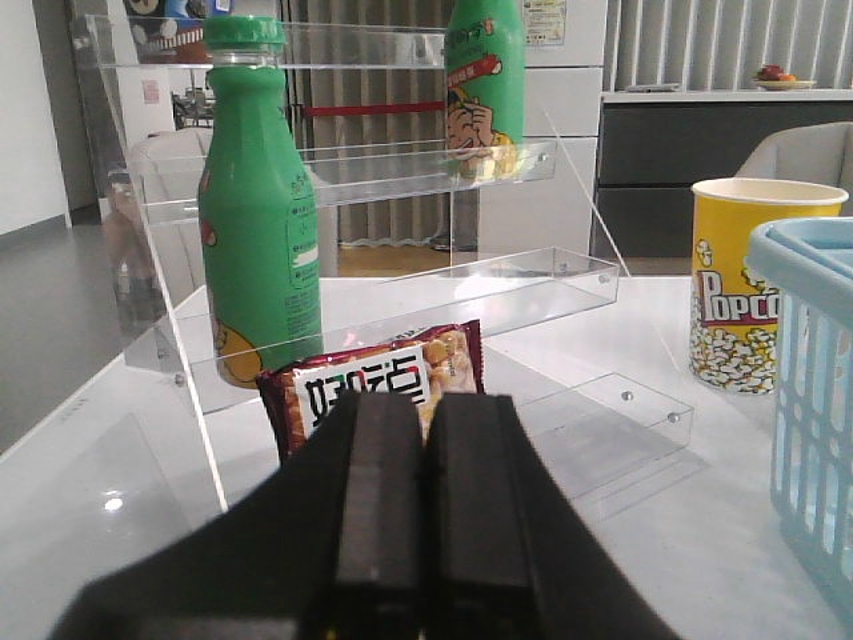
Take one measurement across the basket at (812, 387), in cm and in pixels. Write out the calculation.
True size ≈ 20.0 cm
Opposite edges: (799, 219), (799, 559)
Apparent size = 559 - 219 = 340 px
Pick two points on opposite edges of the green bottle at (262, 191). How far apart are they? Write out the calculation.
True size ≈ 6.4 cm
Opposite edges: (198, 195), (315, 189)
Apparent size = sqrt((315 - 198)^2 + (195 - 189)^2) = 117 px
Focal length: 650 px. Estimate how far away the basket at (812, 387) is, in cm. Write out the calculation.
Depth = focal length * true size / apparent size = 650 * 20.0 / 340 = 38.2 cm
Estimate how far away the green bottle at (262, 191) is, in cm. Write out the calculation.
Depth = focal length * true size / apparent size = 650 * 6.4 / 117 = 35.6 cm
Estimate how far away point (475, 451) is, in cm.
9.5
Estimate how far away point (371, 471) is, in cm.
9.1
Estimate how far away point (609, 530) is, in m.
0.42
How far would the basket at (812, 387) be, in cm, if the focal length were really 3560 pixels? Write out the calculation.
Depth = focal length * true size / apparent size = 3560 * 20.0 / 340 = 209.4 cm
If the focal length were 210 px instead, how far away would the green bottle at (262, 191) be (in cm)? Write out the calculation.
Depth = focal length * true size / apparent size = 210 * 6.4 / 117 = 11.5 cm
